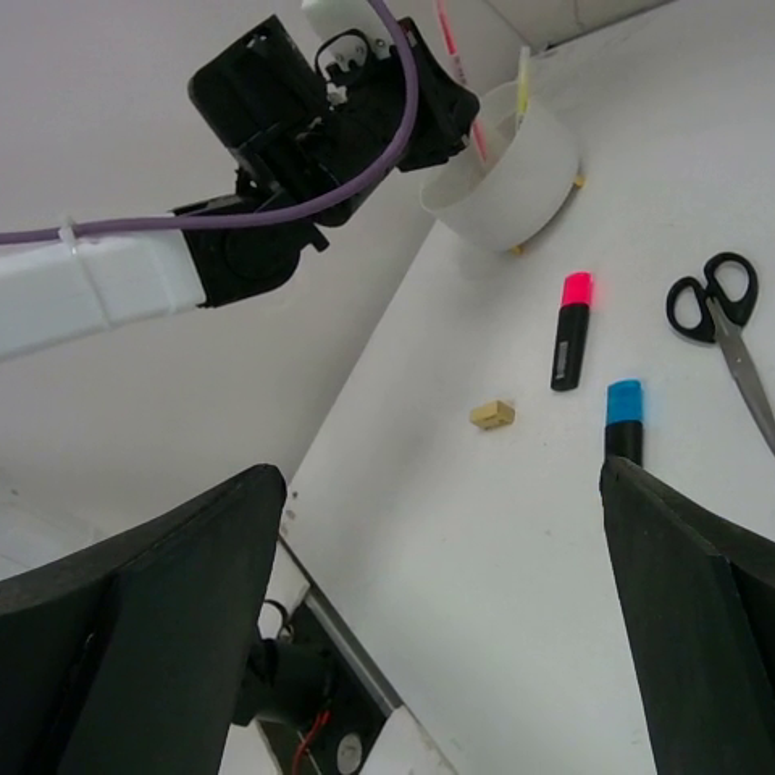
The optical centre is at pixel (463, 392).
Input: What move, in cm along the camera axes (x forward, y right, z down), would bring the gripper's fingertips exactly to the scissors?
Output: (26.7, 17.6, -6.9)
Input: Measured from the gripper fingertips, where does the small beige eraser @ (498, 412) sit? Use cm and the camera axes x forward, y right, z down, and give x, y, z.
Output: (37.5, 3.4, -0.2)
